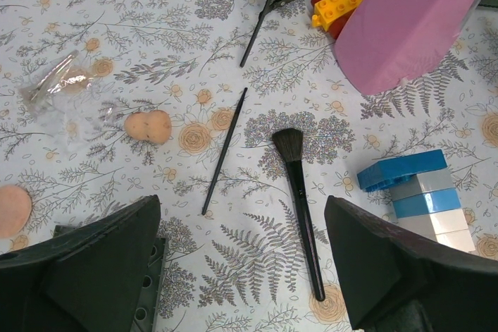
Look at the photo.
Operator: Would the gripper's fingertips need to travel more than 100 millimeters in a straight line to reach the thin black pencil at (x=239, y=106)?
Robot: Yes
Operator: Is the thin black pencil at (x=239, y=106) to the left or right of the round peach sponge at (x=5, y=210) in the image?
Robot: right
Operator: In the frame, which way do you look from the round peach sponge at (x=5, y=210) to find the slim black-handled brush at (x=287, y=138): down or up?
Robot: up
